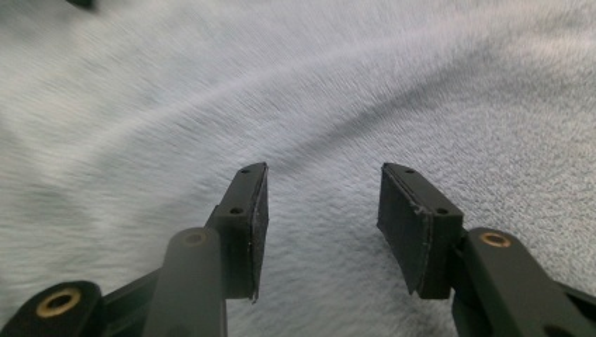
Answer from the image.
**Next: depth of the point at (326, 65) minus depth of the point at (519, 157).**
45 mm

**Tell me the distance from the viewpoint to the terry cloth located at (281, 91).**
177 mm

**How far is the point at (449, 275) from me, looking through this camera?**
71 mm

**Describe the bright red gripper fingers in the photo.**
The gripper fingers are black or dark grey, not bright red.

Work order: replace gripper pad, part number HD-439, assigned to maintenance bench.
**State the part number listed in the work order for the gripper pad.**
The part number listed for the gripper pad is HD-439.

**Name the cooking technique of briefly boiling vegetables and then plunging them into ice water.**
Blanching

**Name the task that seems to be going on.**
Possibly handling a soft cloth; nothing is gripped yet.

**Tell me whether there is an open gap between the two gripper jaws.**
Yes, the jaws are apart.

